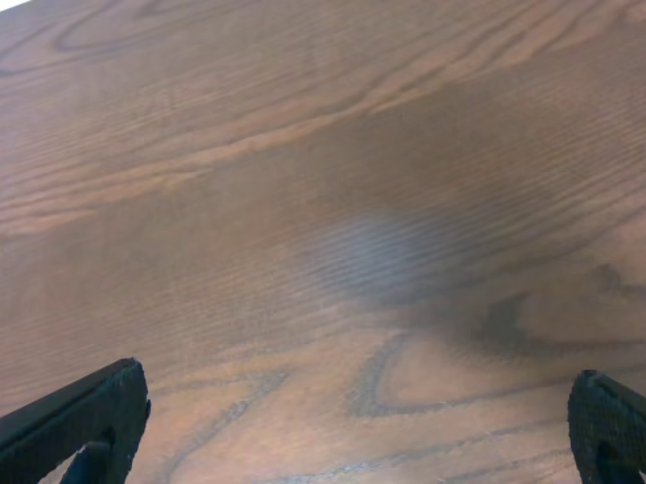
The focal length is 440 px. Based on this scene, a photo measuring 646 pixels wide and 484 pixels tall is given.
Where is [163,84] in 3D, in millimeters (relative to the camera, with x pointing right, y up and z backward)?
(-154, 153, -433)

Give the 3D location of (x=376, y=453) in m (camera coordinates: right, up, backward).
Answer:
(0.032, -0.125, -0.255)

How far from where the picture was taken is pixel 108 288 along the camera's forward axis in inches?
13.71

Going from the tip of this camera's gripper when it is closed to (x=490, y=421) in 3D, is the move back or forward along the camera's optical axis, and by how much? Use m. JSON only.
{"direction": "forward", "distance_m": 0.152}

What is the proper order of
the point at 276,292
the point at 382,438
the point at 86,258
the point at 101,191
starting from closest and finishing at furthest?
the point at 382,438 < the point at 276,292 < the point at 86,258 < the point at 101,191

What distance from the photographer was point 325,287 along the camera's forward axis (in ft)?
1.003

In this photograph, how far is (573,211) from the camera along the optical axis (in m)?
0.285

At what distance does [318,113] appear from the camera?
14.68 inches

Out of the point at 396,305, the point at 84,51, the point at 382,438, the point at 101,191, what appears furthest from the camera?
the point at 84,51

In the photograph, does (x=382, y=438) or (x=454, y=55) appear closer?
(x=382, y=438)

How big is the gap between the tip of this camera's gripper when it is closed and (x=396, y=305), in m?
0.198

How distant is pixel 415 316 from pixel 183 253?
0.183 metres

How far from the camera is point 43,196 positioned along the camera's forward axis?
1.331 ft

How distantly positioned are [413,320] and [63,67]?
1.490ft

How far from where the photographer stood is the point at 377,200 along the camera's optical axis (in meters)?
0.324

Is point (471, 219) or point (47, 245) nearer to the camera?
point (471, 219)

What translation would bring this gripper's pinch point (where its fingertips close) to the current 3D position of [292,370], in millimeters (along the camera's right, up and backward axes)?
(-26, -49, -192)

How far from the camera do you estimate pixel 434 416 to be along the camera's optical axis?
0.255m

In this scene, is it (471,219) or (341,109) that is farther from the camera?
(341,109)

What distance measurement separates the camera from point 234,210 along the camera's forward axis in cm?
35.1

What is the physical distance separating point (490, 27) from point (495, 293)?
0.801 feet

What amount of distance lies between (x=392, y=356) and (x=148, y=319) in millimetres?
180

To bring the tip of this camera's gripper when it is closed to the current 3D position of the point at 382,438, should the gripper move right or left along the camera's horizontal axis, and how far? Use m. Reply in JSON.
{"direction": "right", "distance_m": 0.029}

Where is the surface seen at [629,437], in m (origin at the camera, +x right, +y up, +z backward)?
(0.053, -0.034, -0.071)

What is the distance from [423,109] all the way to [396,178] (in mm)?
68

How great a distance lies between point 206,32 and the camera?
45.2cm

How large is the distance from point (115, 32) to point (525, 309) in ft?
1.627
